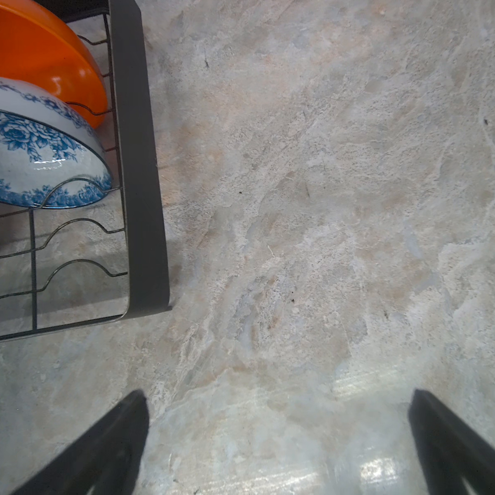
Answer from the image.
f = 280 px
Input: Lateral offset direction of the orange geometric bowl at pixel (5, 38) relative to the TCP: left or right? Tell me briefly.
Output: Left, that's it.
Input: Lateral offset direction of the dish rack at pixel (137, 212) relative to the TCP: left or right? Tell me briefly.
Output: Left, that's it.
Input: Based on the wrist camera, what up or down move of the end effector aligns it with the orange geometric bowl, in cm? Answer in a sentence.
Output: You need 13 cm up.
Input: From the tips of the fingers, how far forward along the approach axis is the orange geometric bowl, in cm? Tell me briefly.
Output: Roughly 19 cm.
Input: if the hand moves 8 cm straight ahead, does it still fall short of the dish rack
Return a boolean.
Output: true
